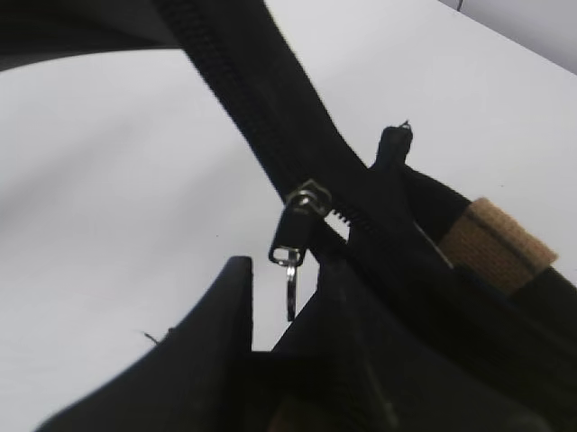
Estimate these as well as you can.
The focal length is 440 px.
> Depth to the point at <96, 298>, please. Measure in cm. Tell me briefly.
Roughly 31.4 cm.
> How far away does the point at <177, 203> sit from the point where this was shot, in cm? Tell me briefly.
The camera is 34.4 cm from the point at <177, 203>.
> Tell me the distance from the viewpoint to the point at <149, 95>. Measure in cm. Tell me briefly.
Close to 39.7 cm.
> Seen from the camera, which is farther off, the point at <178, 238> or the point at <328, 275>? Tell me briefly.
The more distant is the point at <178, 238>.
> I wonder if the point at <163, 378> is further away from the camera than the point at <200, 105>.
no
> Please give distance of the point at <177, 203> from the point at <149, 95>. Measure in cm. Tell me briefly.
They're about 11.6 cm apart.
